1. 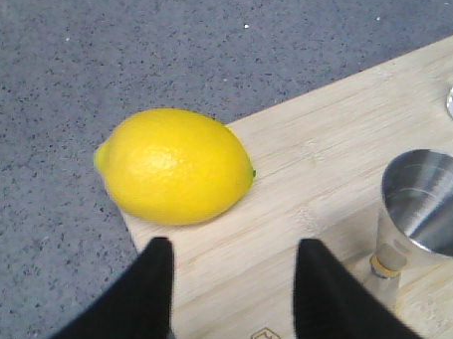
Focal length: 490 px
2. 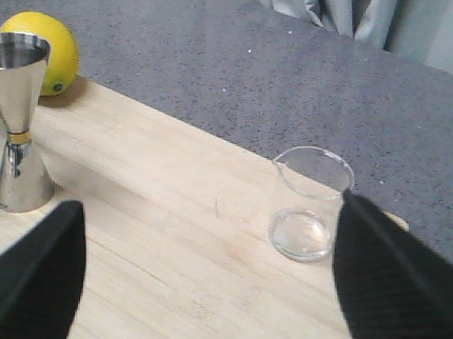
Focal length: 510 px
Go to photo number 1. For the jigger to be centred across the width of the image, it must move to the left.
